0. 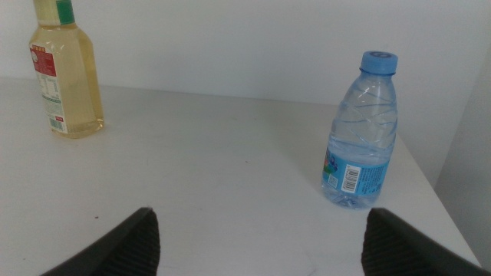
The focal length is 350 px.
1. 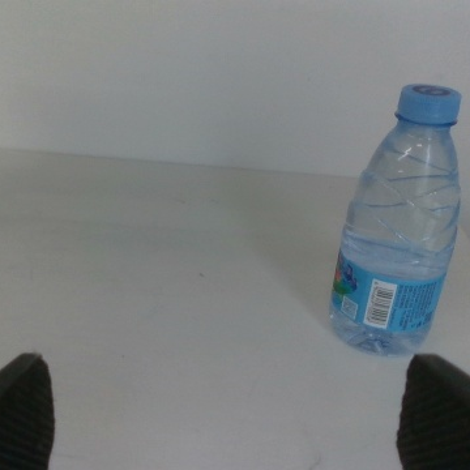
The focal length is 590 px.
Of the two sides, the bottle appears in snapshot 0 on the left.
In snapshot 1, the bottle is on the right.
